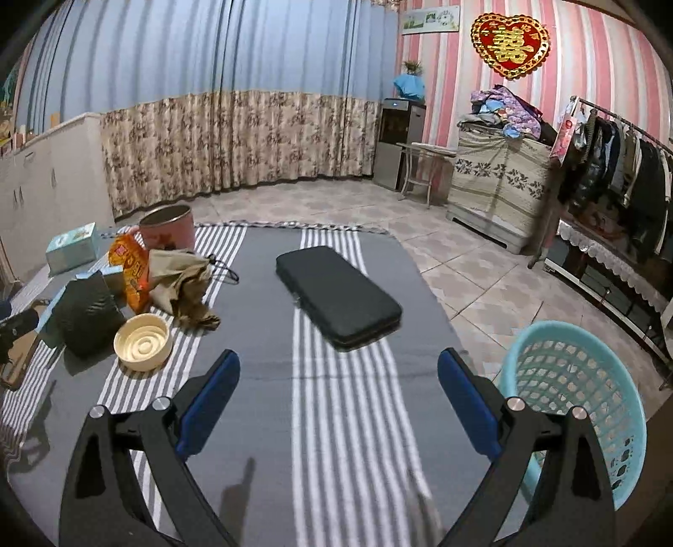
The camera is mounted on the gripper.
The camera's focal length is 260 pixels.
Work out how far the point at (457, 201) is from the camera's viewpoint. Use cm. 191
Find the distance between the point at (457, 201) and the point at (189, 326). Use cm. 214
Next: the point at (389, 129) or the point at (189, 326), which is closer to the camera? point at (189, 326)
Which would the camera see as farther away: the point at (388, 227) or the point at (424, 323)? point at (388, 227)
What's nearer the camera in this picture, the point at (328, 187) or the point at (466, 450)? point at (466, 450)
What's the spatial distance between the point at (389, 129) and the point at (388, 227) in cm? 146
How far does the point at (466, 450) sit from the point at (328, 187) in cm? 256
